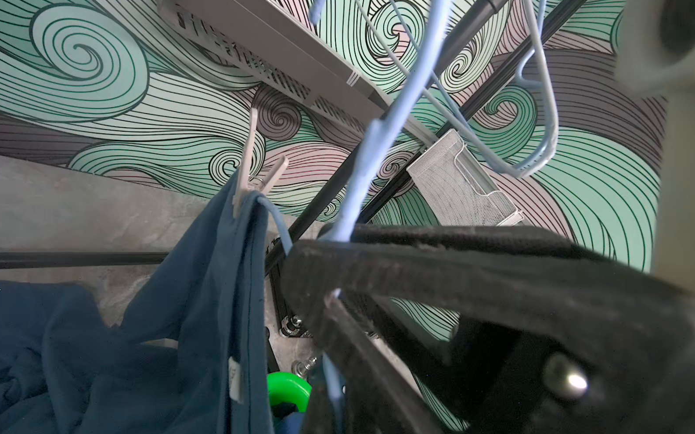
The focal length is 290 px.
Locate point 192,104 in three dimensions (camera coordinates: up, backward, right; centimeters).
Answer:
(19.6, -53.9, -28.9)

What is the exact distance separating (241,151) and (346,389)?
2.153 feet

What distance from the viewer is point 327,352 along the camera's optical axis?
0.07 m

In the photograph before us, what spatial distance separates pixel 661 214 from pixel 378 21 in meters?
0.59

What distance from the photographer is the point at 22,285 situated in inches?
13.92

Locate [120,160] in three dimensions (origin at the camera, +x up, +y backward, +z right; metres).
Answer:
(0.101, -0.547, -0.435)

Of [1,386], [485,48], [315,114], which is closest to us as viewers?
[1,386]

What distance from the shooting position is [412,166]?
820 mm

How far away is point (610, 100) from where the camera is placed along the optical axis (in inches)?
25.46

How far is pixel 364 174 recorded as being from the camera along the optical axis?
0.210 ft

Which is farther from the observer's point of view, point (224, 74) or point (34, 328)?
point (224, 74)

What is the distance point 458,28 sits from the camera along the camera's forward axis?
323 millimetres

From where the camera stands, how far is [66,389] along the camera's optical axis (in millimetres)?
274

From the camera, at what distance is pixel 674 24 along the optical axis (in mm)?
74

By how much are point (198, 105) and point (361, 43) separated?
33.1cm

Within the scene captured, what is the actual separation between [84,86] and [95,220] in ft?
0.65

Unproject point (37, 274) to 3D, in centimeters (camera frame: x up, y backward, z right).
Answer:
(-7.1, -37.1, -41.4)

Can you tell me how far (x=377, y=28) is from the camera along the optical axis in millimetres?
577

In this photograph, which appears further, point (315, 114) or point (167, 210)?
point (315, 114)

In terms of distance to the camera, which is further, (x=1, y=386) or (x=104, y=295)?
(x=104, y=295)

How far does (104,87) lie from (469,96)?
805 millimetres

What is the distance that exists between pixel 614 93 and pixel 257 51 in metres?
0.72

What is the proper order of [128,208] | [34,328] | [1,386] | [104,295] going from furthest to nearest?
[128,208] > [104,295] > [34,328] > [1,386]
